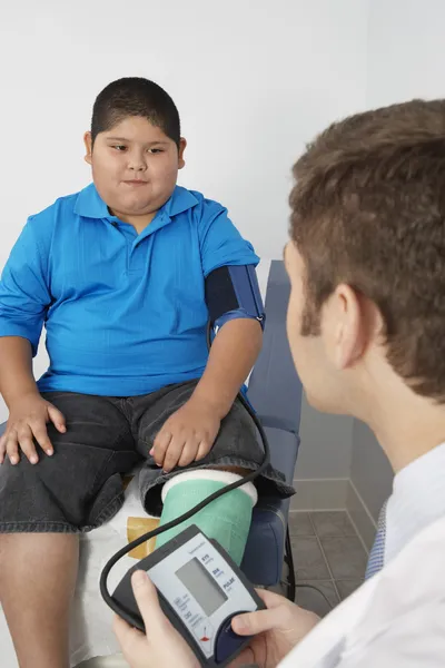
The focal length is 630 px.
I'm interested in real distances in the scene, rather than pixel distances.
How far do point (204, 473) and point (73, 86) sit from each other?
1.17 metres

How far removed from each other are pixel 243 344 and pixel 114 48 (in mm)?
961

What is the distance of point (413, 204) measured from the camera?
0.49 meters

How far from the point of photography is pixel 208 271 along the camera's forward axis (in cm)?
113

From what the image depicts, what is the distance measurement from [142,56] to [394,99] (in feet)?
2.09

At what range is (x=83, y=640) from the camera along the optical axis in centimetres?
93

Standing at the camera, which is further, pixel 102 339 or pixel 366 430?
pixel 366 430

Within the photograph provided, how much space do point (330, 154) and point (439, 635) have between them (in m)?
0.38

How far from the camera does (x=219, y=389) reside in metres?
0.98

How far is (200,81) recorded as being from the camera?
1.63m

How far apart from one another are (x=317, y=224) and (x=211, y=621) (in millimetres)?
393

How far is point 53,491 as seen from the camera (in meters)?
0.89

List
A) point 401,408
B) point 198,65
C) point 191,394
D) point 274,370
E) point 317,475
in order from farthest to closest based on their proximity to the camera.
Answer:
point 317,475, point 198,65, point 274,370, point 191,394, point 401,408

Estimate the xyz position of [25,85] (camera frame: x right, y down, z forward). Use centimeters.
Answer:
(-50, -63, 161)

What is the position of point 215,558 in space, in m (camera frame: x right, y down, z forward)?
(-0.01, 0.23, 0.65)

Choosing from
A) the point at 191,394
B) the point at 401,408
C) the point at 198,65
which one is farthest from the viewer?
the point at 198,65

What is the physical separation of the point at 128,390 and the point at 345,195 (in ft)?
2.11

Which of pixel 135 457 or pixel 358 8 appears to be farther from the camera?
pixel 358 8

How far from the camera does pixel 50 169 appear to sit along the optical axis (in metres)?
1.67

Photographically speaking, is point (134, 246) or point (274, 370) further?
point (274, 370)

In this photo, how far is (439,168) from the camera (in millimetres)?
489

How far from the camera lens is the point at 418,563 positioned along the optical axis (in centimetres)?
46

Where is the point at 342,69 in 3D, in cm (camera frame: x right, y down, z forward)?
(31, -69, 165)
